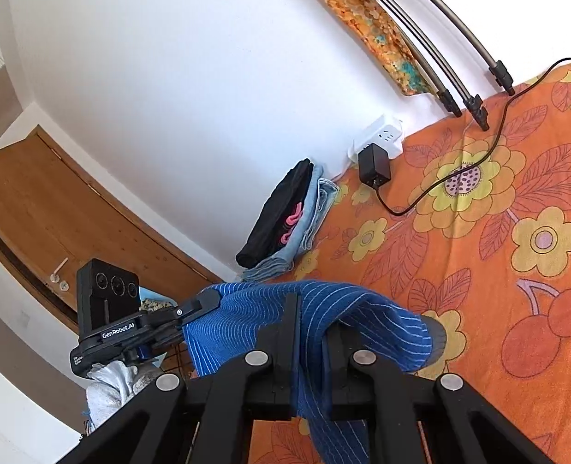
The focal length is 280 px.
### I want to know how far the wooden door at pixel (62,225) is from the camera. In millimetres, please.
The wooden door at pixel (62,225) sits about 1270 millimeters away.

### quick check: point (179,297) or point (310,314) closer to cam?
Closer: point (310,314)

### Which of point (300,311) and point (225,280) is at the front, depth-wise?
Should be point (300,311).

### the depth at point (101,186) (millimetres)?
It's about 1618 millimeters away.

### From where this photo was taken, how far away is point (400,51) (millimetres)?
Close to 328 millimeters.

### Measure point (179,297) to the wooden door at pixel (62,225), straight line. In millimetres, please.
roughly 863 millimeters

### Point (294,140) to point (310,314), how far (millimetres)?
Around 591 millimeters.

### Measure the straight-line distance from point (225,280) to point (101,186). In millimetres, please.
Around 1107 millimeters.

